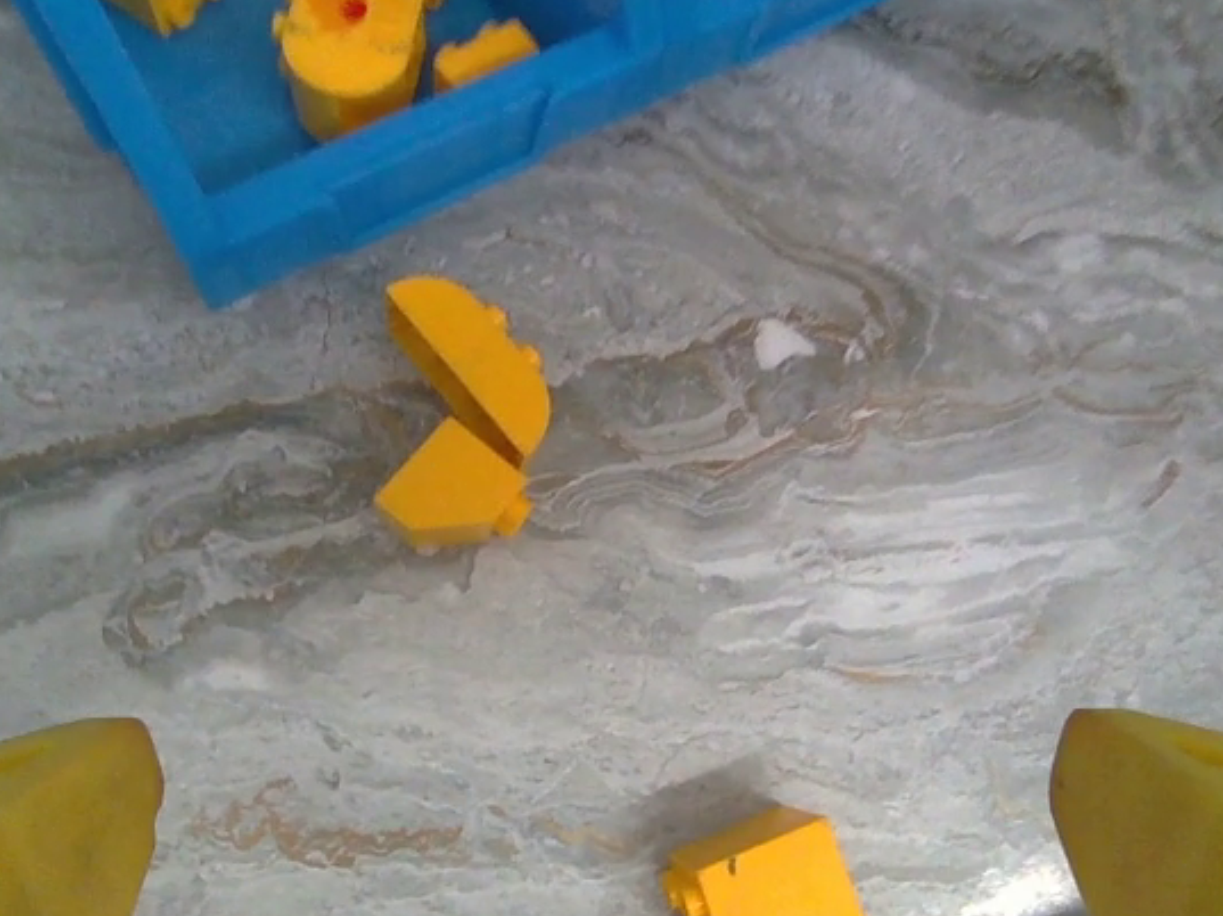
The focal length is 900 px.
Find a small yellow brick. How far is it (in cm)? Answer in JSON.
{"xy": [454, 493], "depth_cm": 24.3}
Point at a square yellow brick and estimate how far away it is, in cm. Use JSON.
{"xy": [764, 896], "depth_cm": 22.7}
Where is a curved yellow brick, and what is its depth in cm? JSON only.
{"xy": [470, 363], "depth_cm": 25.4}
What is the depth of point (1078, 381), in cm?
32.5
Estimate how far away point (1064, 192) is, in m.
0.35
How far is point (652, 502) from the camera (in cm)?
28.5
